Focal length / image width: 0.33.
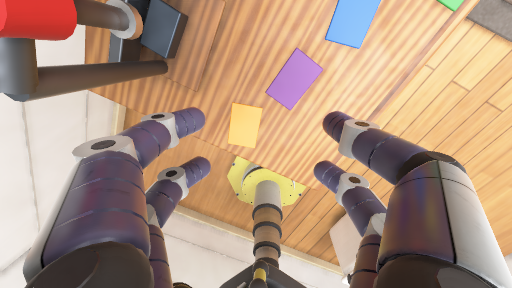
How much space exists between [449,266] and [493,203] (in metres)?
2.18

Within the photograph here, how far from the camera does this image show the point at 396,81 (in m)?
0.32

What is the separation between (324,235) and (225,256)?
2.858ft

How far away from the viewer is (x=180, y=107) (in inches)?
14.32

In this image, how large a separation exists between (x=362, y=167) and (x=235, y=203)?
3.303 ft

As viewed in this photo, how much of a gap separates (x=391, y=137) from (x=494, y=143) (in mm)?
1742

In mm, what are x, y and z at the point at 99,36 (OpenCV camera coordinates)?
(-271, -186, 316)

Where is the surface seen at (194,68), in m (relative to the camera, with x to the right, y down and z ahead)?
(-0.107, -0.131, 0.318)

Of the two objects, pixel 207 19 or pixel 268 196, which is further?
pixel 268 196

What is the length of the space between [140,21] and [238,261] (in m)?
1.60

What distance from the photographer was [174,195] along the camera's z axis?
0.16 metres

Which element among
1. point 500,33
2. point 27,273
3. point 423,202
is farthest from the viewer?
point 500,33

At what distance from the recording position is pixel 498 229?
1.46 m

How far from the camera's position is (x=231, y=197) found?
58.83 inches

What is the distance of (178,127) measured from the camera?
160 millimetres

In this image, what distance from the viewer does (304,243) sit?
5.526ft

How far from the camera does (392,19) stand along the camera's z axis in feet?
0.91

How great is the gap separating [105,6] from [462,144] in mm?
1769

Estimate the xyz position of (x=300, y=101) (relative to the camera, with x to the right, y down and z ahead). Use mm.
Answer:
(84, -80, 343)

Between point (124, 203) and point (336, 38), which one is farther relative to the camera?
point (336, 38)

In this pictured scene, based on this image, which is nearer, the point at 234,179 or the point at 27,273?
the point at 27,273

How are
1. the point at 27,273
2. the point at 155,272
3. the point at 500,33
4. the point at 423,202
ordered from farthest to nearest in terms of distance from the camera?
the point at 500,33 > the point at 155,272 > the point at 423,202 > the point at 27,273

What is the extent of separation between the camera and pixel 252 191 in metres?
1.25
